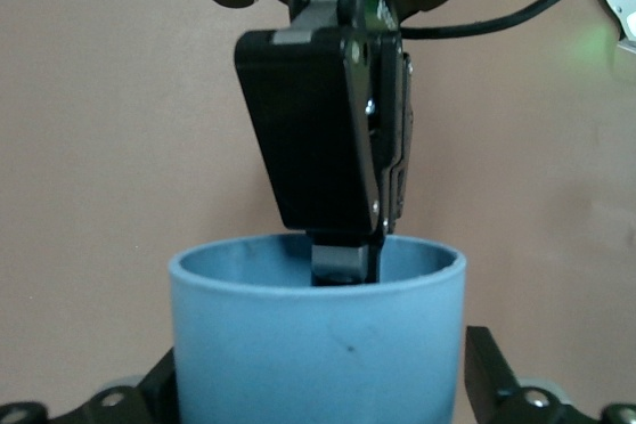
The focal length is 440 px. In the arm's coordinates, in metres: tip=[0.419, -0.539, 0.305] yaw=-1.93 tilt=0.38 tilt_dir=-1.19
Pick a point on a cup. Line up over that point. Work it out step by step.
Cup: pixel (294, 367)
Going straight down, the gripper lands at: (340, 354)
Offset right in the picture ≈ -0.024 m
Offset up in the picture ≈ 0.011 m (as if seen from straight overhead; perspective puts the point's pixel below the landing spot)
Picture right, in the arm's axes = (cos(yaw), sin(yaw)) = (cos(-1.93), sin(-1.93)) = (-0.352, -0.936)
Picture up, in the arm's axes = (-sin(yaw), cos(yaw)) = (0.936, -0.352)
Move = offset right × picture right + offset up × picture up = -0.024 × (-0.352, -0.936) + 0.011 × (0.936, -0.352) = (0.019, 0.019) m
Target = tip + move = (0.419, -0.539) + (0.019, 0.019) = (0.438, -0.520) m
Distance to move = √(0.019² + 0.019²) = 0.027 m
Already lined up (within 0.02 m)? 0.027 ≥ 0.02, so no
